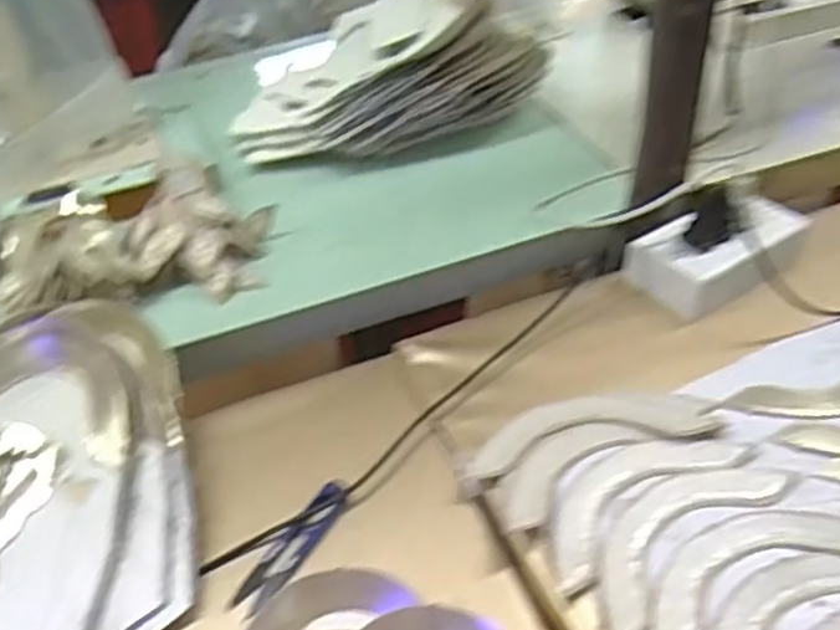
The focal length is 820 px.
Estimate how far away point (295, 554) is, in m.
0.502
